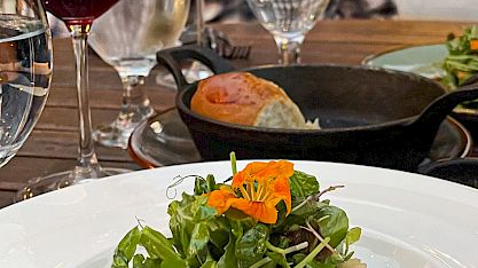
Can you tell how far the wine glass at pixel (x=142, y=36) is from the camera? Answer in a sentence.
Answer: Relative to the camera, the wine glass at pixel (x=142, y=36) sits at a depth of 1033 millimeters.
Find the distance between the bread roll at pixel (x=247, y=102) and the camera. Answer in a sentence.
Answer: In camera coordinates, the bread roll at pixel (x=247, y=102) has a depth of 894 millimeters.
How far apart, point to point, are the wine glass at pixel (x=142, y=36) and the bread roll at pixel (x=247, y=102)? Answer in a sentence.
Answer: The 3D distance between the wine glass at pixel (x=142, y=36) and the bread roll at pixel (x=247, y=102) comes to 170 millimeters.
